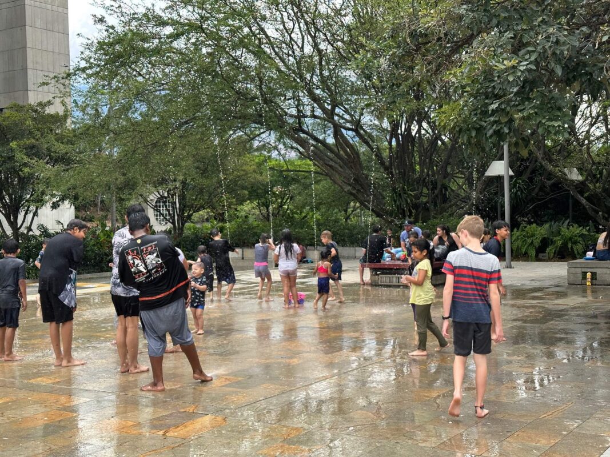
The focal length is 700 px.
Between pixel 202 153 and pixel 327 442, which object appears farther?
pixel 202 153

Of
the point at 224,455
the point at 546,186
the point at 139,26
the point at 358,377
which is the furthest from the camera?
the point at 546,186

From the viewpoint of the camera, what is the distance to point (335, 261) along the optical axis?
15.3 meters

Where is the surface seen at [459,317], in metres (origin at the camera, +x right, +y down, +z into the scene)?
(1.35, 0.77, 6.11)

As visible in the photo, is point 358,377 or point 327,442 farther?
point 358,377

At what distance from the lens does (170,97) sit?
19750 millimetres

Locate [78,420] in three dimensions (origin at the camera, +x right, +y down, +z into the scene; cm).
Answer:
(-204, 173, 632)

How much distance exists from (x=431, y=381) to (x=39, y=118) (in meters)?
24.1

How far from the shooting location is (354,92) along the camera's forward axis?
21.4 m

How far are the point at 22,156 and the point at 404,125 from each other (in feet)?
45.1

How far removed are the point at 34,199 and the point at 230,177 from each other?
823 cm

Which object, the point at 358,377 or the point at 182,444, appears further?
the point at 358,377

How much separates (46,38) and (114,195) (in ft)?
50.5

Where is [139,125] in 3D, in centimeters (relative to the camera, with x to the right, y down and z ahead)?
(-482, -299, 2044)

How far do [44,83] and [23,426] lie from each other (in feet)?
76.5

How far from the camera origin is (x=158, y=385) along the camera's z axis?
7348 millimetres

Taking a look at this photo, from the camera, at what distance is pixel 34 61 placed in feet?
120

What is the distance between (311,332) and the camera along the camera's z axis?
1105 centimetres

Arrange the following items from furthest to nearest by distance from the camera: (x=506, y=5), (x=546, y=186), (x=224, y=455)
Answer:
(x=546, y=186), (x=506, y=5), (x=224, y=455)

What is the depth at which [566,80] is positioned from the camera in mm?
10031

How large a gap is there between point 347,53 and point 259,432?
1699 centimetres

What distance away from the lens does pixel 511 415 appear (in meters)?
6.17

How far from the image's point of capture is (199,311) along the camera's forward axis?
35.4 feet
